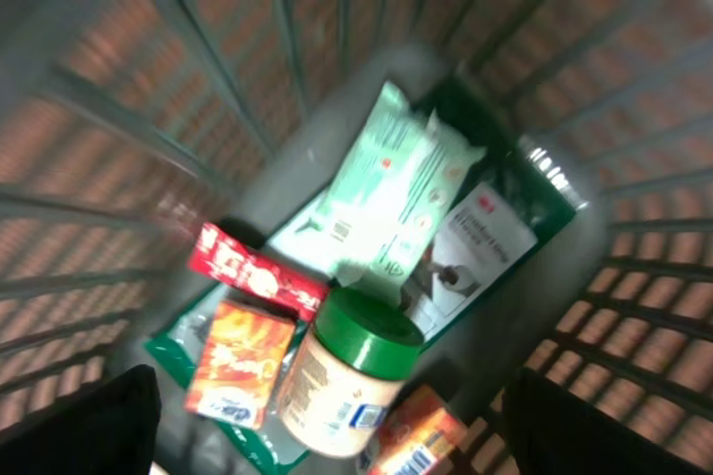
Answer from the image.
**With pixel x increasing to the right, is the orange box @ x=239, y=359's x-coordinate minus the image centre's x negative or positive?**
negative

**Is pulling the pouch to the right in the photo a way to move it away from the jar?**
yes

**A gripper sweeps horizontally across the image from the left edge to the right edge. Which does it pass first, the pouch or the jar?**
the jar

